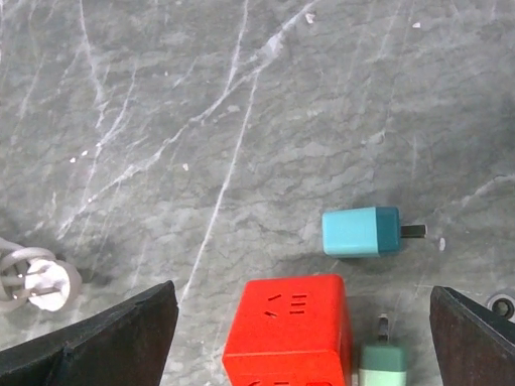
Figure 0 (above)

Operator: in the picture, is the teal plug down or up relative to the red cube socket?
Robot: up
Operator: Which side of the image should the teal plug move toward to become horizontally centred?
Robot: left
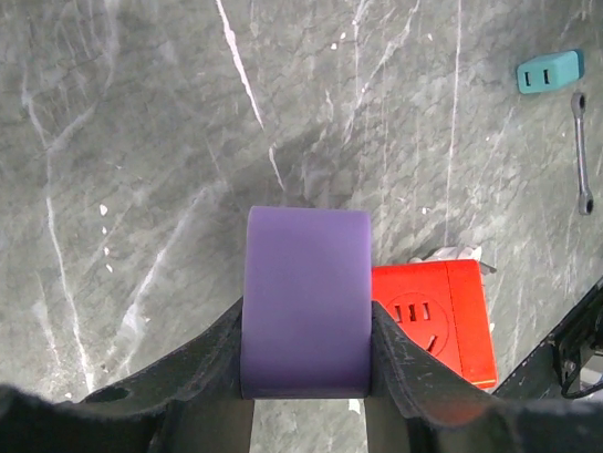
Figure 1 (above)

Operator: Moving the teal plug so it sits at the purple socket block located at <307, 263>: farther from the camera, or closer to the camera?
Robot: closer
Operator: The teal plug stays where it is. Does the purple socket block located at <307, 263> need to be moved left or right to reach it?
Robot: right
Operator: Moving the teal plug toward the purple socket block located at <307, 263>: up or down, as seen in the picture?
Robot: down
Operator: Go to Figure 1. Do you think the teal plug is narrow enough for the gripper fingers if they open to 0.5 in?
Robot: no
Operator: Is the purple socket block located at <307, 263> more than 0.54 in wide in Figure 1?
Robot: yes
